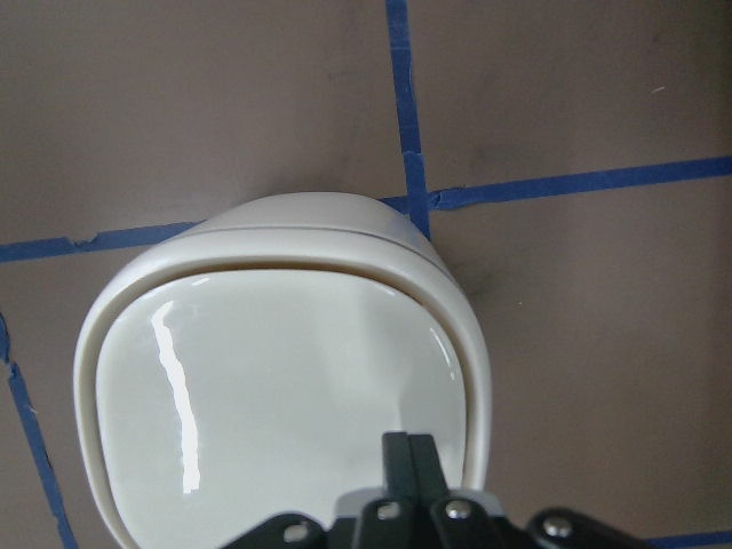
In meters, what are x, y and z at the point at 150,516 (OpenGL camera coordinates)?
(-0.071, -0.079, -0.169)

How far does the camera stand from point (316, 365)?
0.505 feet

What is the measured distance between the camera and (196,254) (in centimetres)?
14.8

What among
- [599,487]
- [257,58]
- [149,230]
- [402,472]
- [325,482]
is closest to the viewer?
[402,472]

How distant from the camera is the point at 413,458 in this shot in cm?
14.0

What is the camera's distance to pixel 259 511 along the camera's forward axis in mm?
169

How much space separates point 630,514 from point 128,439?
0.312 m

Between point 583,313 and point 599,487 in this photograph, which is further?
point 599,487

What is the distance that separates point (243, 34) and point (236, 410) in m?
0.186

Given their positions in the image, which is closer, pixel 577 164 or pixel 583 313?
pixel 577 164

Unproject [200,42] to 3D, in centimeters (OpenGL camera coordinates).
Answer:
(-8.4, 11.1, -25.7)

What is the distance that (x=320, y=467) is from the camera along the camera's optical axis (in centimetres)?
16.4

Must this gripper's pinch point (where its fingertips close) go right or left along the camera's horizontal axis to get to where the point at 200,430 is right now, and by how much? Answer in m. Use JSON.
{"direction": "left", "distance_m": 0.063}

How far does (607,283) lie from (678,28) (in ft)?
0.430

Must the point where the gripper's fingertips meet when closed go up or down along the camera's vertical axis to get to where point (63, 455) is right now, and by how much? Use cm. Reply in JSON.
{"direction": "down", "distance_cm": 5.4}

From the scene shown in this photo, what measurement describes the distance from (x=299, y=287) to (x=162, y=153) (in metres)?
0.166

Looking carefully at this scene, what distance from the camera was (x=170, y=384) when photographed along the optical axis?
15.5cm

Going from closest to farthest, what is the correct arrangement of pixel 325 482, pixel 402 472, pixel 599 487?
pixel 402 472 → pixel 325 482 → pixel 599 487

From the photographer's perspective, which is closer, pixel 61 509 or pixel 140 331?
pixel 140 331

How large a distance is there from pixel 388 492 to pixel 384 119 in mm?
192

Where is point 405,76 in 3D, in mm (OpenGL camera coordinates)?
(16, 96, -261)

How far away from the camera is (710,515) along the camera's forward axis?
335 mm

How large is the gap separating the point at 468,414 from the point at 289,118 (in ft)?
0.578

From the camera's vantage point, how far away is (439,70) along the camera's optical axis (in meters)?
0.260

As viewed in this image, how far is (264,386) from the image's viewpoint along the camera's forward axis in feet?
0.511

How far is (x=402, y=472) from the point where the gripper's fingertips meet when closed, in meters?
0.029

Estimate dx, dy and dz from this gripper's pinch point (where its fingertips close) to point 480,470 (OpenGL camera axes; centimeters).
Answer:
(2.3, -0.3, -0.8)
